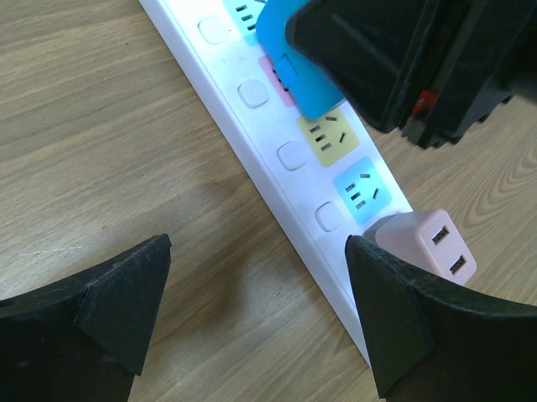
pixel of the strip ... (277, 192)
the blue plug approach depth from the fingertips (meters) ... 0.08
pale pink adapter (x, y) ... (428, 243)
